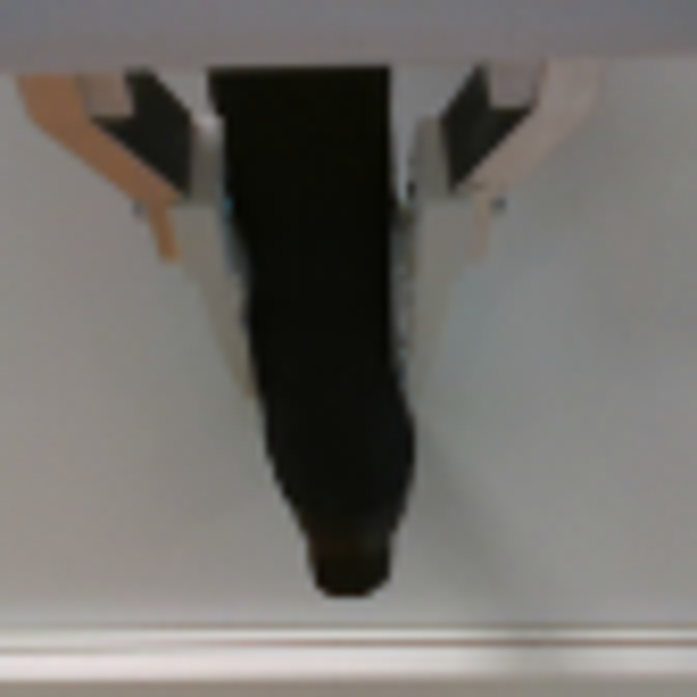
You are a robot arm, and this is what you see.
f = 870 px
The surface at (29, 136) or the door at (560, 394), farther from camera?
(1) the surface at (29, 136) (2) the door at (560, 394)
2
quick q: the surface at (95, 336) under 0.8 m from the cam?
(1) Yes (2) No
1
Please identify which of the surface at (286, 643) and the surface at (103, 327) is nearest the camera.
(1) the surface at (103, 327) (2) the surface at (286, 643)
1
Does the camera see the surface at (186, 344) at a greater distance than the surface at (468, 676)?
(1) No (2) Yes
1
Give me the direct distance from the door at (560, 394) to the surface at (186, 344).
(1) 0.17 m (2) 0.28 m
1
Checking: how far is the surface at (211, 493) from my camera right now?
(1) 0.26 m (2) 0.66 m (3) 0.16 m (4) 0.41 m
4
